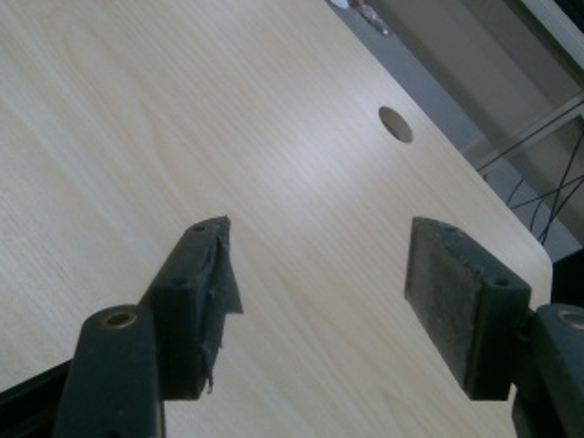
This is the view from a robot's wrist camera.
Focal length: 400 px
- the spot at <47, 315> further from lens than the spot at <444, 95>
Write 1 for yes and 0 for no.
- 0
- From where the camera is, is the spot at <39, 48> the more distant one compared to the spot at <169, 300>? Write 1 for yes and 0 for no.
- 1
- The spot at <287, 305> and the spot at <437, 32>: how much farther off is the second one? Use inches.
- 41.7 in.
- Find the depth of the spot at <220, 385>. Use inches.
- 7.5 in.
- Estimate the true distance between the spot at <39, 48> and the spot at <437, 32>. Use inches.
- 52.4 in.
